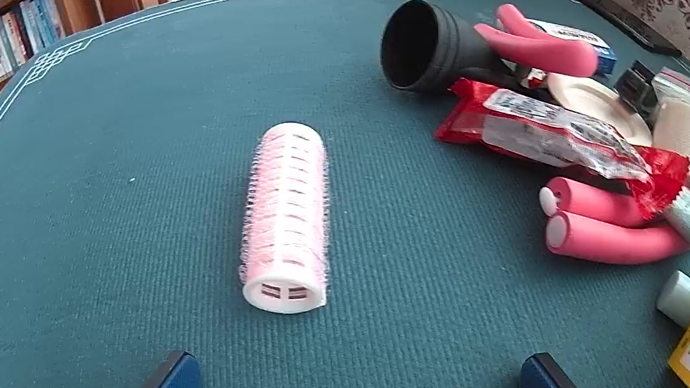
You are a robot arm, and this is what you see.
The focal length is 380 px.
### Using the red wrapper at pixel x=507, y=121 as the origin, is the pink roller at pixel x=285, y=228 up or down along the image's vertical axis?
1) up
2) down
2)

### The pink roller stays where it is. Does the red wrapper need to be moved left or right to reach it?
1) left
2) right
1)

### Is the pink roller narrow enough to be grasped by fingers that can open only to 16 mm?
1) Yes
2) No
2)

